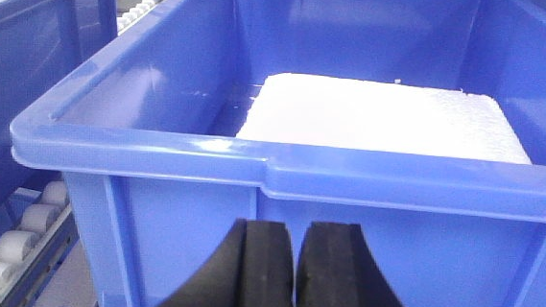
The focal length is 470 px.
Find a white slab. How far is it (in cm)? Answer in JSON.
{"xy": [380, 117], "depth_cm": 43.6}
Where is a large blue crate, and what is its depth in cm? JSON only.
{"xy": [303, 181], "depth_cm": 18.4}
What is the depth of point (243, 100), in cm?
61.9
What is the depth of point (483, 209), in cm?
18.8
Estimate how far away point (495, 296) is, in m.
0.238
